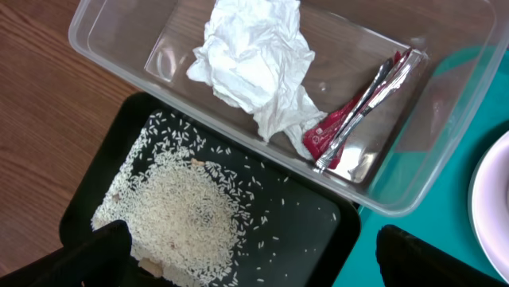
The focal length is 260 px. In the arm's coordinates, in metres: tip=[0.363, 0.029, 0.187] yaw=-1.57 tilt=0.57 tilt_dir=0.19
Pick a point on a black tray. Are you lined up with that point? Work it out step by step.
Black tray: at (312, 248)
Going straight down, the gripper lands at: (274, 192)
Offset right in the image ≈ 0.040 m
Offset up in the image ≈ -0.058 m
Image right, in the arm's axes = (cos(yaw), sin(yaw)) = (cos(-1.57), sin(-1.57)) = (0.001, -1.000)
Image up, in the arm's axes = (-sin(yaw), cos(yaw)) = (1.000, 0.001)
Move = offset right · image right + offset up · image up = 0.040 · (0.001, -1.000) + (-0.058) · (1.000, 0.001) = (-0.058, -0.040) m
New position = tip + move = (0.363, 0.029) + (-0.058, -0.040) = (0.305, -0.011) m
Distance to move = √((-0.058)² + (-0.040)²) = 0.070 m
Lined up (within 0.02 m)? 0.070 ≥ 0.02, so no
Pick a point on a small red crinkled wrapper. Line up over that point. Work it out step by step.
Small red crinkled wrapper: at (319, 136)
Going straight down, the gripper lands at: (274, 192)
Offset right in the image ≈ 0.046 m
Offset up in the image ≈ 0.059 m
Image right, in the arm's axes = (cos(yaw), sin(yaw)) = (cos(-1.57), sin(-1.57)) = (0.001, -1.000)
Image up, in the arm's axes = (-sin(yaw), cos(yaw)) = (1.000, 0.001)
Move = offset right · image right + offset up · image up = 0.046 · (0.001, -1.000) + 0.059 · (1.000, 0.001) = (0.059, -0.046) m
New position = tip + move = (0.363, 0.029) + (0.059, -0.046) = (0.422, -0.017) m
Distance to move = √(0.059² + (-0.046)²) = 0.075 m
Lined up to begin with (within 0.02 m)? 0.075 ≥ 0.02, so no
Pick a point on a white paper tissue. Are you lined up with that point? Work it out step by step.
White paper tissue: at (255, 56)
Going straight down, the gripper lands at: (274, 192)
Offset right in the image ≈ -0.019 m
Offset up in the image ≈ 0.141 m
Image right, in the arm's axes = (cos(yaw), sin(yaw)) = (cos(-1.57), sin(-1.57)) = (0.001, -1.000)
Image up, in the arm's axes = (-sin(yaw), cos(yaw)) = (1.000, 0.001)
Move = offset right · image right + offset up · image up = -0.019 · (0.001, -1.000) + 0.141 · (1.000, 0.001) = (0.141, 0.019) m
New position = tip + move = (0.363, 0.029) + (0.141, 0.019) = (0.504, 0.048) m
Distance to move = √(0.141² + 0.019²) = 0.142 m
Lined up (within 0.02 m)? 0.142 ≥ 0.02, so no
